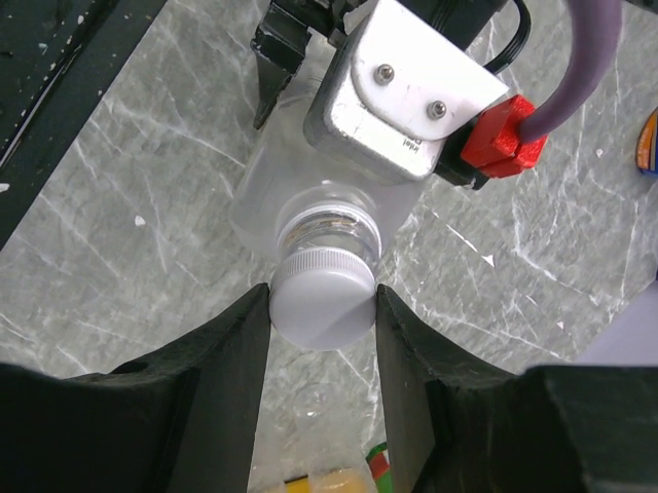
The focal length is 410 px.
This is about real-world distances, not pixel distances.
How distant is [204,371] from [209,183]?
0.988ft

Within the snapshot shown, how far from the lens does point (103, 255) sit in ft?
1.162

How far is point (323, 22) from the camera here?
19.8 cm

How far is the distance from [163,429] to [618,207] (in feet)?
1.986

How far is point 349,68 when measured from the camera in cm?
11.7

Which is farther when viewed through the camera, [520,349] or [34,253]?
[520,349]

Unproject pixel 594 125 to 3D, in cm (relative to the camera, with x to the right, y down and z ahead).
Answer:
(29.1, -13.4, 45.2)

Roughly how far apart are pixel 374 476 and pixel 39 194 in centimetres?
51.5

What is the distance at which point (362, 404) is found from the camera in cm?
53.2

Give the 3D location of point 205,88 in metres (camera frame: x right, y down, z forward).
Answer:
(-0.106, -0.125, 0.323)

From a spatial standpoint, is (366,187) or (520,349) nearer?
(366,187)

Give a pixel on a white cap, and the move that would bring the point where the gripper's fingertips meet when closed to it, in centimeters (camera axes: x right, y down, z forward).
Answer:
[320,307], offset (-0.1, 0.4, -0.3)

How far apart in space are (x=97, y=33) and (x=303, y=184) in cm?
24.3

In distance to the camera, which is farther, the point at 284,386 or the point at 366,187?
the point at 284,386

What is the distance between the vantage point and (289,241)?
15.3cm

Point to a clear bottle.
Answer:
[269,195]

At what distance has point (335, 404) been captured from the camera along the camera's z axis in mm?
518

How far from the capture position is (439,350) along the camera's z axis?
86 millimetres

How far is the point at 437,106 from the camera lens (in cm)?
12.2

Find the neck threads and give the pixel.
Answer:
(326,231)
